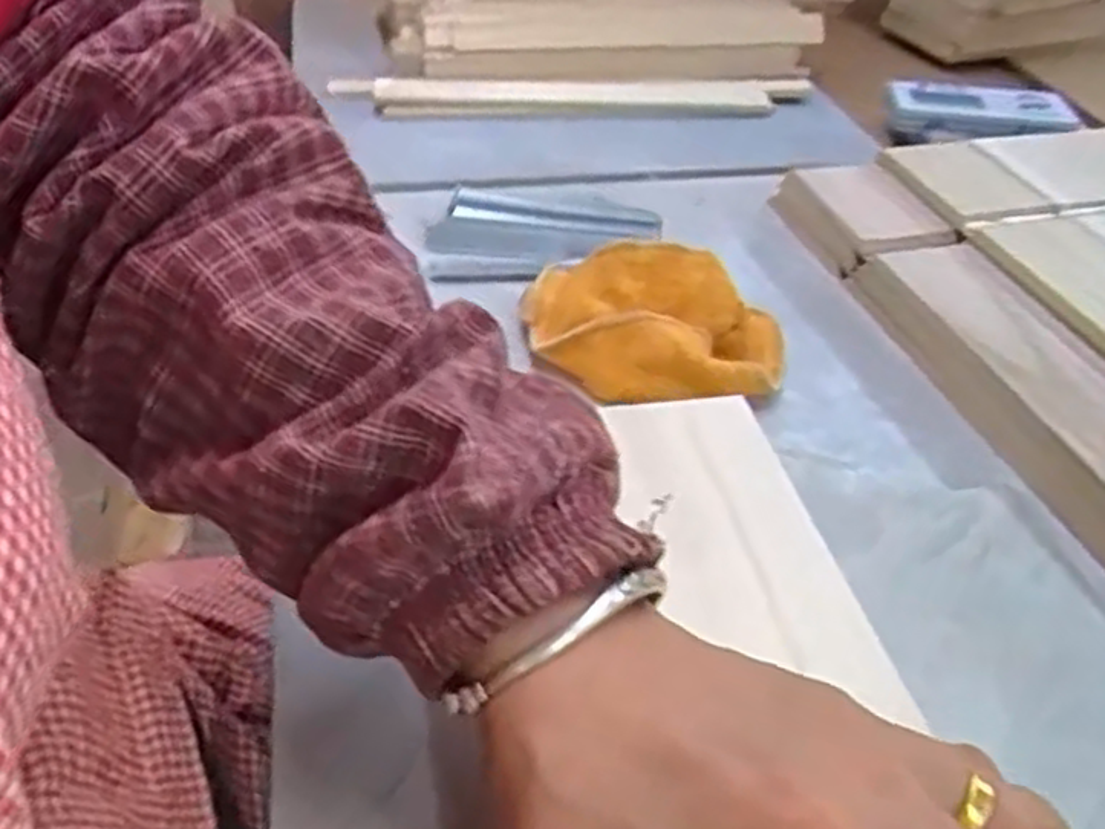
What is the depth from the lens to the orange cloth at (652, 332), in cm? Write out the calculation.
Edges: (523, 325), (779, 325)
Actual span across the line of sight ≈ 12.4 cm
Span in the image = 779 − 523 = 256 px
Focal length ≈ 1010 px
Distance = focal length × actual span / span in the image = 1010 × 12.4 / 256 = 48.9 cm
